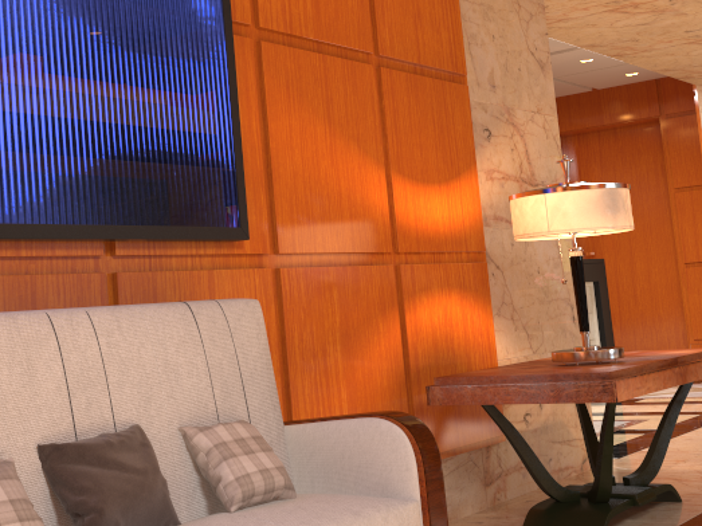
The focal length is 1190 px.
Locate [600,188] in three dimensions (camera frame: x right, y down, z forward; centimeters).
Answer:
(92, -28, 453)

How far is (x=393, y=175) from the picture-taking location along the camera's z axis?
4.79 meters

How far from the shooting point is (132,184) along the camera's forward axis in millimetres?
3428

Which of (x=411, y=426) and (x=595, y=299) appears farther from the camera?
(x=595, y=299)

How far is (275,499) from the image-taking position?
3.17 metres

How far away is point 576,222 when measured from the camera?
14.8 ft

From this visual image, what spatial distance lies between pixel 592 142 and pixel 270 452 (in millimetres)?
11307

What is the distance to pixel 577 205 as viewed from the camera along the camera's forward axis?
14.8 ft

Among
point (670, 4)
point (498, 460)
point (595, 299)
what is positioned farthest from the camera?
point (595, 299)

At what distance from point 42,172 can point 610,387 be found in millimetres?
2070

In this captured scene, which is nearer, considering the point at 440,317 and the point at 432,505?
the point at 432,505

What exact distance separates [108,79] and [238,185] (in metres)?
0.64

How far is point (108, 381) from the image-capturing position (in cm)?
294

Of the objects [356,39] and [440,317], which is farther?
[440,317]

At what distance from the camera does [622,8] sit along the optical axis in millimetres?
8094

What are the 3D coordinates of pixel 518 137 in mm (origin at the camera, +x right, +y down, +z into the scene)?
(818, -619, 5920)

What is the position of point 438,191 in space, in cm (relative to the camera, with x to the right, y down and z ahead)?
(37, -31, 508)

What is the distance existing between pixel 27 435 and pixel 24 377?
0.13m

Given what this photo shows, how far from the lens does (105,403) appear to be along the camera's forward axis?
2916 mm

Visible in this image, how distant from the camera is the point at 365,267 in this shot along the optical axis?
455 cm

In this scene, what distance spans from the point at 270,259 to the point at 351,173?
612 mm

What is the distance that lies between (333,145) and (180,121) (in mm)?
930

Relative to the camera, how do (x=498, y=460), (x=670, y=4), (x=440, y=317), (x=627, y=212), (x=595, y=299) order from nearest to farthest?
(x=627, y=212), (x=440, y=317), (x=498, y=460), (x=670, y=4), (x=595, y=299)
